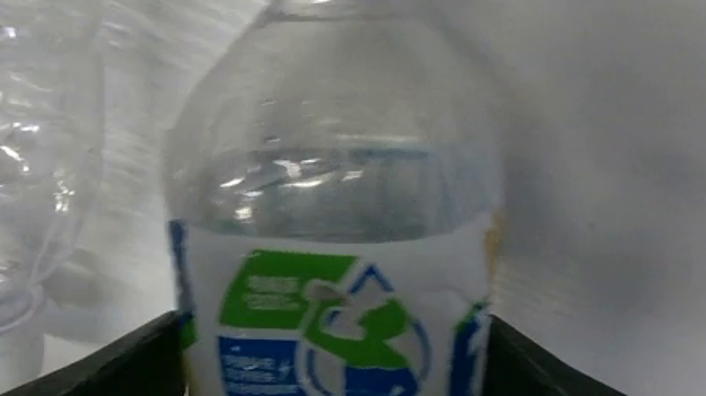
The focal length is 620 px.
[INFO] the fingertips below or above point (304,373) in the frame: above
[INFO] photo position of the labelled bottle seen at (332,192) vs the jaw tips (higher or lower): higher
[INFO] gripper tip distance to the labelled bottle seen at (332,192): 5.0 centimetres
